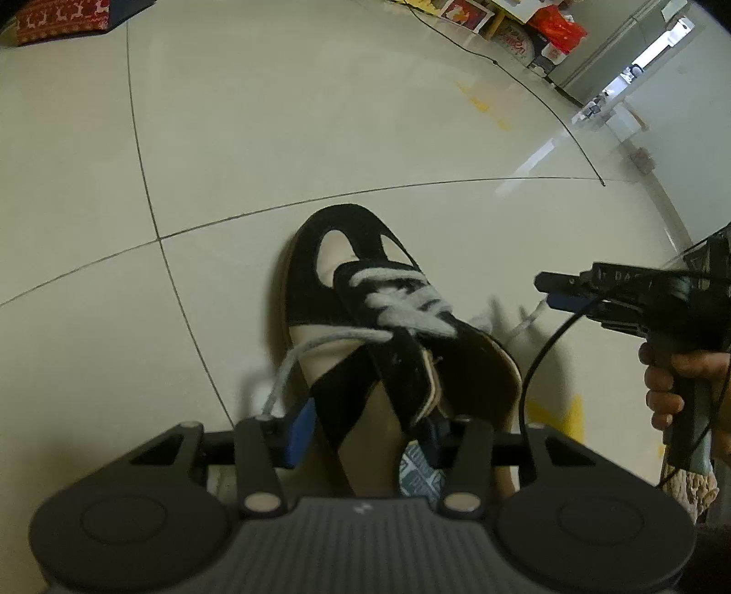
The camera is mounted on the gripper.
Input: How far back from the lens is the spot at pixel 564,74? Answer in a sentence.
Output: The spot at pixel 564,74 is at a depth of 125.3 centimeters.
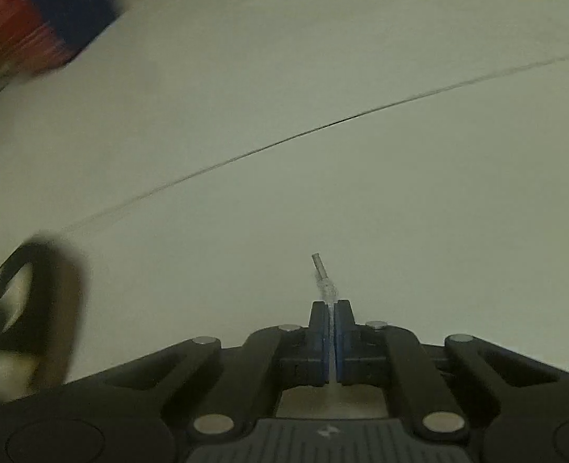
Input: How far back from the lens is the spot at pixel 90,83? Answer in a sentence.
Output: The spot at pixel 90,83 is at a depth of 45.9 centimeters.
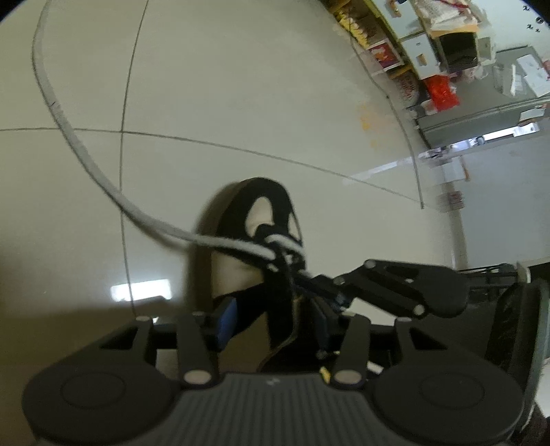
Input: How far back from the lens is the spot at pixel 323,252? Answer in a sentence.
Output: The spot at pixel 323,252 is at a depth of 34.9 centimeters.
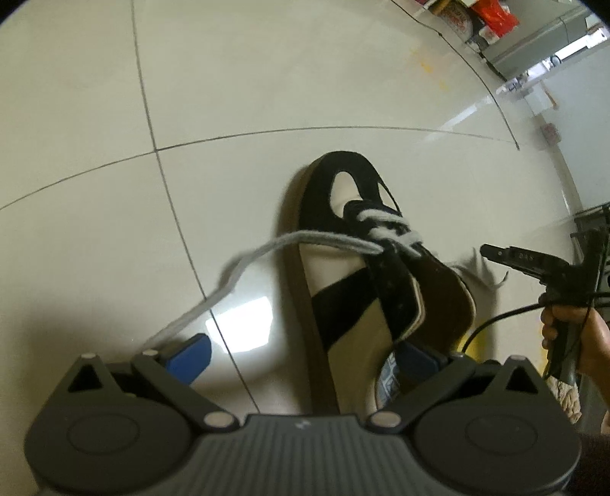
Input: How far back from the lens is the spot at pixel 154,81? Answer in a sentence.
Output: The spot at pixel 154,81 is at a depth of 19.2 centimeters.
